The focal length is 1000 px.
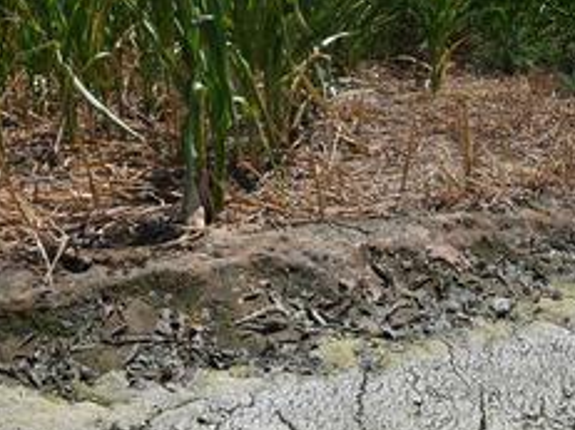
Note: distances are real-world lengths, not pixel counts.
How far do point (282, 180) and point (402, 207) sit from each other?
13.9 inches

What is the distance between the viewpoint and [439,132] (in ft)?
11.9

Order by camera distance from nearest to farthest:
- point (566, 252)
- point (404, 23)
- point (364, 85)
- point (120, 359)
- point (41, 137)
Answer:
point (120, 359) < point (566, 252) < point (41, 137) < point (364, 85) < point (404, 23)

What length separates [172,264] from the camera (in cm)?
226

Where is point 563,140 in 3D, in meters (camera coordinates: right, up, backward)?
(0.97, 0.26, -3.47)

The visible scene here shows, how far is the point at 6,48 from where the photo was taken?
3139 mm

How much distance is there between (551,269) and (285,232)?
0.71 meters

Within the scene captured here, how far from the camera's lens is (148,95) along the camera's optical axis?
3.22 meters

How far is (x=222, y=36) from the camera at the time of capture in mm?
2367

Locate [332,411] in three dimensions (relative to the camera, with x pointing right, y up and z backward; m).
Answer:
(0.09, -0.40, -2.01)

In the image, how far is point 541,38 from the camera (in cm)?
546

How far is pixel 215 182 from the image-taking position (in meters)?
2.56

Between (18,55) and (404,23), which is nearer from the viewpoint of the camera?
(18,55)

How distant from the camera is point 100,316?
214 centimetres

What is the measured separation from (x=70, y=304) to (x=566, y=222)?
137cm

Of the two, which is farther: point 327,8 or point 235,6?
point 327,8

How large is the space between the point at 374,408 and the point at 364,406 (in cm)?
2

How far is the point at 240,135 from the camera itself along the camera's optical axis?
2878 millimetres

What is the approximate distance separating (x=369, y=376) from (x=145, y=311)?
50 centimetres

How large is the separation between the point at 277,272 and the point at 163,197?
486 mm

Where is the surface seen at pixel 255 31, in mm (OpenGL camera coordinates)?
(-81, 490, -2757)

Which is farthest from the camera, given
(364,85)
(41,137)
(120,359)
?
(364,85)

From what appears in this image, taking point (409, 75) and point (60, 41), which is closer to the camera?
point (60, 41)
